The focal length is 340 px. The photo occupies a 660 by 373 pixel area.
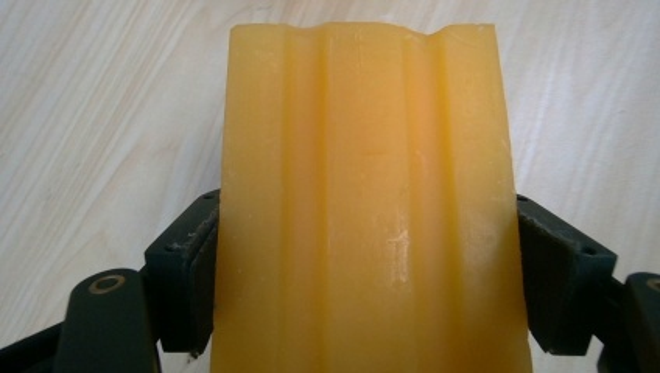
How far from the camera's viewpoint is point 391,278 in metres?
0.073

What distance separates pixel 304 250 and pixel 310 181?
0.016 metres

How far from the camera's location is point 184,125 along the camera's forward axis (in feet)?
0.543

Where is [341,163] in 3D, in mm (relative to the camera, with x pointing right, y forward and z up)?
(3, 77, 5)

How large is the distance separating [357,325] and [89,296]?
52 mm

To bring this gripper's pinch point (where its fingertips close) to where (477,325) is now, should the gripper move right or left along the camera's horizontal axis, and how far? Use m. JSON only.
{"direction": "right", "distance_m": 0.021}

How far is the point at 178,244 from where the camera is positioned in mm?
66

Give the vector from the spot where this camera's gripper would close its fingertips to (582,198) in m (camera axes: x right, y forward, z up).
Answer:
(0.105, 0.040, 0.001)

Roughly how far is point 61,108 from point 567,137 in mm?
249

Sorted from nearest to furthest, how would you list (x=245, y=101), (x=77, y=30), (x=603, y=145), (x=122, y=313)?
(x=122, y=313) < (x=245, y=101) < (x=603, y=145) < (x=77, y=30)

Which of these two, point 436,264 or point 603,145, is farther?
point 603,145

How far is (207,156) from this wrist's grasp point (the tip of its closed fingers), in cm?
8.8

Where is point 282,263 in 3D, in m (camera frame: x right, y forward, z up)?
(-0.010, 0.074, -0.017)

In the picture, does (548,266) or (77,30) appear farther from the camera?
(77,30)

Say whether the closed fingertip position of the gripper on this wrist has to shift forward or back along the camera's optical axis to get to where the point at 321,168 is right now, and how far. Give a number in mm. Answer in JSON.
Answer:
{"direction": "back", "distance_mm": 35}

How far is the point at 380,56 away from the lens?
0.267 feet

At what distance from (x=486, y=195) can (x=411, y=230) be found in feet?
0.063

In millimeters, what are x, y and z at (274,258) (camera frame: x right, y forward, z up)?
(-12, 75, -16)

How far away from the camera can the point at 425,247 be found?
0.244 feet

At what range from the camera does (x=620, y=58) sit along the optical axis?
6.37 inches

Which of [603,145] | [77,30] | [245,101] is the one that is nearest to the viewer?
[245,101]

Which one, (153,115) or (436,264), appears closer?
(436,264)

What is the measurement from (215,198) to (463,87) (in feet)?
0.220

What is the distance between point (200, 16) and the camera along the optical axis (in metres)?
0.175

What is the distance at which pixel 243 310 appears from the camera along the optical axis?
0.073m

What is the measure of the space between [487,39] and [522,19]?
0.111 m

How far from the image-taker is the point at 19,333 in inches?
6.04
